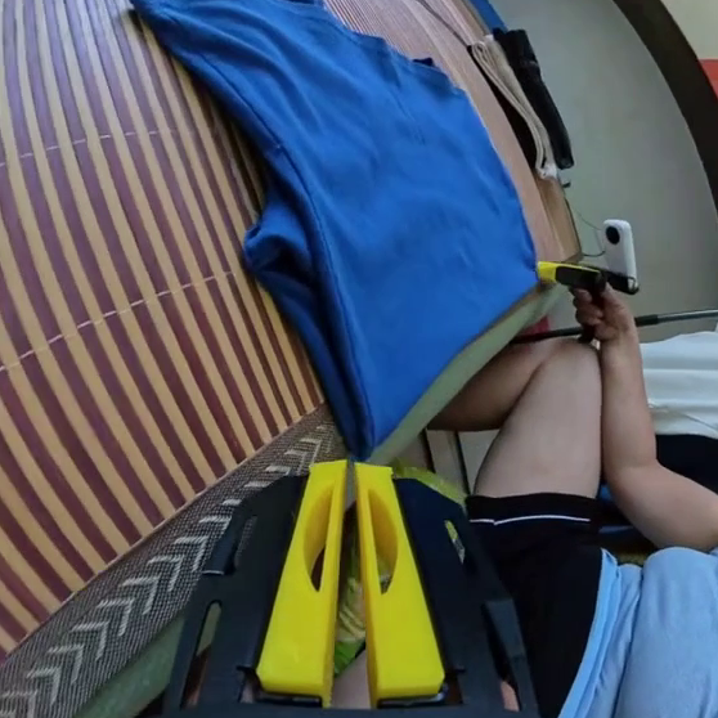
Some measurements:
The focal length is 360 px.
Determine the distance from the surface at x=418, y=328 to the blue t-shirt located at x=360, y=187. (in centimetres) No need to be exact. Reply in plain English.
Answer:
The straight-line distance between the surface at x=418, y=328 and the blue t-shirt located at x=360, y=187 is 13 centimetres.
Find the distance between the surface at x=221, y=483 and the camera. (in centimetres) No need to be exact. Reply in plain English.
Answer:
Relative to the camera, the surface at x=221, y=483 sits at a depth of 17 centimetres.
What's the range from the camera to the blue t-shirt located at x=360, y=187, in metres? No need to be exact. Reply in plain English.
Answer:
The range from the camera to the blue t-shirt located at x=360, y=187 is 0.29 metres.
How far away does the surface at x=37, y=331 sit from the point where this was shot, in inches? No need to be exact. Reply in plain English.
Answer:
The surface at x=37, y=331 appears at a camera distance of 5 inches.
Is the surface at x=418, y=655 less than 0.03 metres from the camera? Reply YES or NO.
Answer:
NO
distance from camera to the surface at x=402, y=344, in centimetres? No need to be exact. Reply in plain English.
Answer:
From the lens, the surface at x=402, y=344 is about 29 centimetres away.
